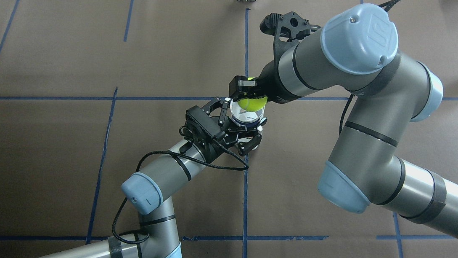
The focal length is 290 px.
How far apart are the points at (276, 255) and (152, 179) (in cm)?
38.8
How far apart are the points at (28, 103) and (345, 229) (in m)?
0.983
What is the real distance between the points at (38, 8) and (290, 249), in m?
1.142
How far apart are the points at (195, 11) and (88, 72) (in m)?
0.405
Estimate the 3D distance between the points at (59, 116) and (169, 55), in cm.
37.3
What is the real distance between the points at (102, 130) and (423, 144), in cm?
93.2
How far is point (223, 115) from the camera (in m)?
0.649
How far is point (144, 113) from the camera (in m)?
0.880
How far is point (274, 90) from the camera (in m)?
0.467
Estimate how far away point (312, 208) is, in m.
0.786
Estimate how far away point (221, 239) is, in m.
0.758
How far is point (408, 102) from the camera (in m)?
0.376
